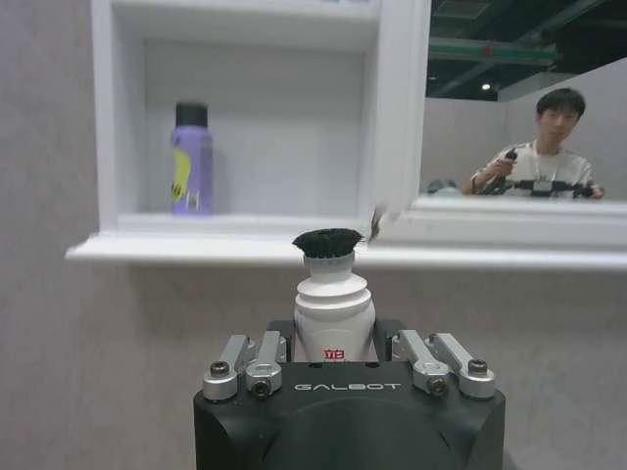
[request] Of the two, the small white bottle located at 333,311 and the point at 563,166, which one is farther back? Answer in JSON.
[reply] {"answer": "point at 563,166"}
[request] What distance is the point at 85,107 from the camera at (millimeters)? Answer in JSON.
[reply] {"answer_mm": 465}
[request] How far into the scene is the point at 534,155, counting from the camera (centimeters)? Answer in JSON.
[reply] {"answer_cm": 43.5}
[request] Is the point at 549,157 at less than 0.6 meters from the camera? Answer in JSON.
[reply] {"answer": true}
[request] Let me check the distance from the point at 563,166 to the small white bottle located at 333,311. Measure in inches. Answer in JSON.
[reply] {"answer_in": 15.3}
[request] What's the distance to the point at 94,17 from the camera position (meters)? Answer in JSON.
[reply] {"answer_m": 0.360}
